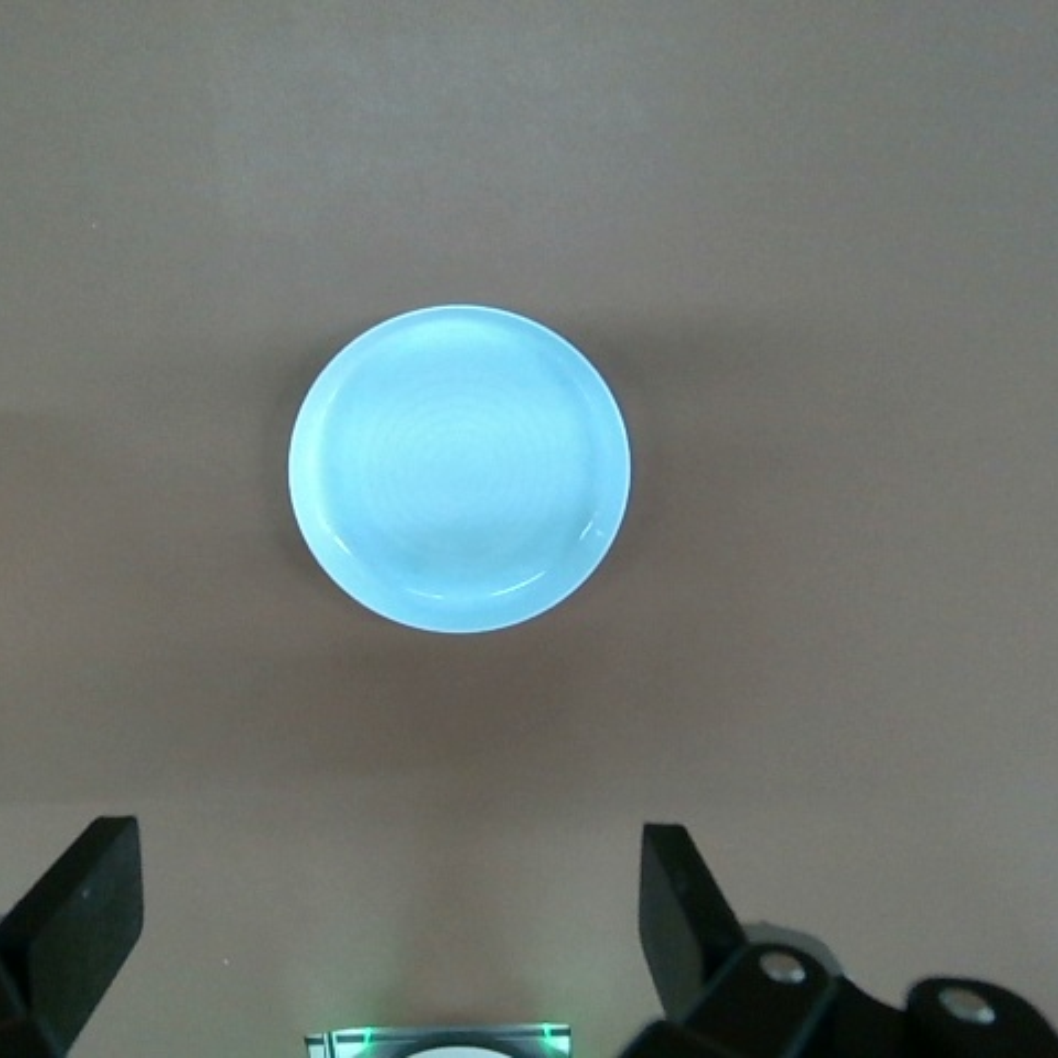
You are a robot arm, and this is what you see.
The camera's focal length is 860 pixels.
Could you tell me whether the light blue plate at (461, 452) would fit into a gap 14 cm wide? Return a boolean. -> false
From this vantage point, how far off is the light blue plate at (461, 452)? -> It's about 47.2 cm away.
